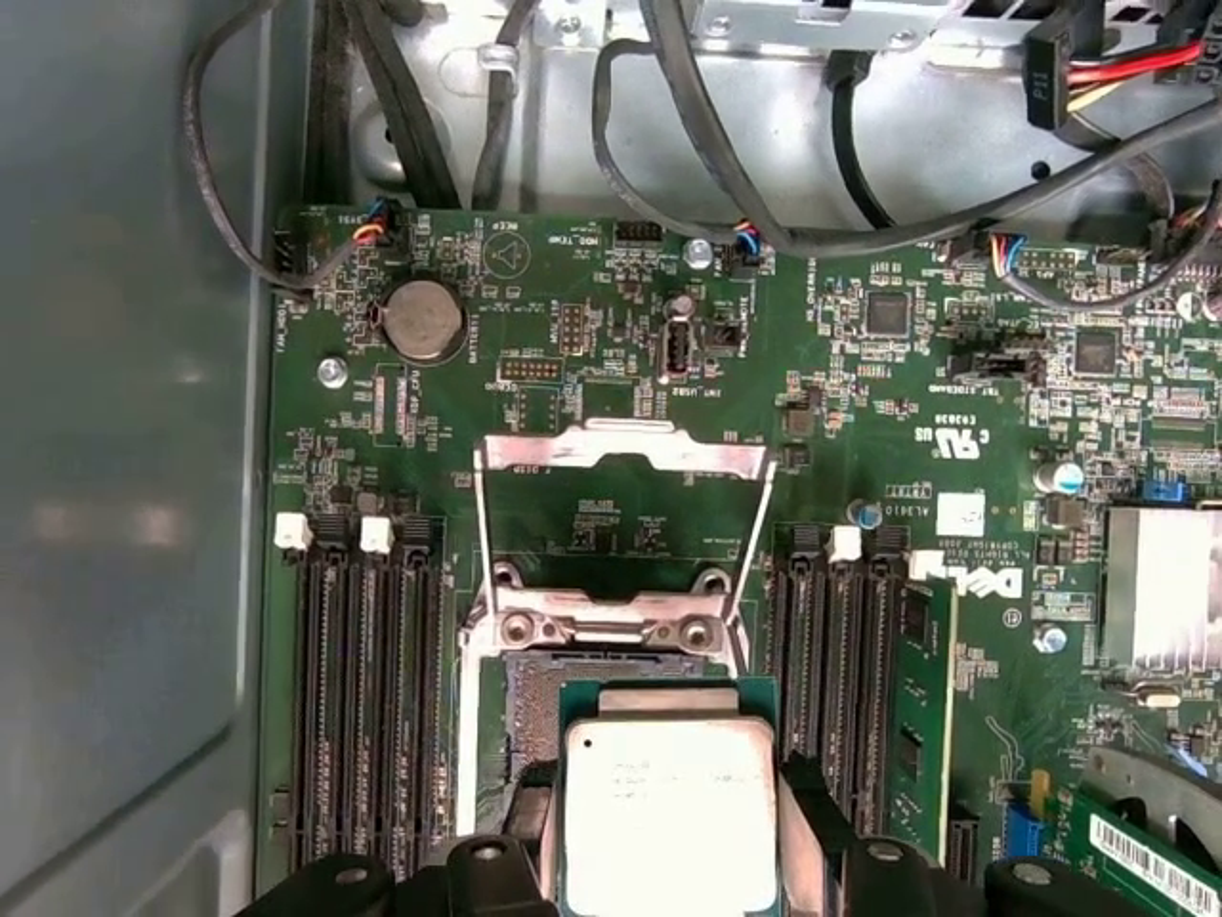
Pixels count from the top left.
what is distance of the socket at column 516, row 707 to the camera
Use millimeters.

I'd estimate 195 mm.

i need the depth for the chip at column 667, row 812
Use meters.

Its depth is about 0.131 m.

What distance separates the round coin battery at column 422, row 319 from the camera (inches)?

Depth: 7.5 in.

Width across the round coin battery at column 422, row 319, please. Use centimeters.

Maybe 2.0 cm.

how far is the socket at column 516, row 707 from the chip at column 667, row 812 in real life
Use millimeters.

Best guess: 73 mm.

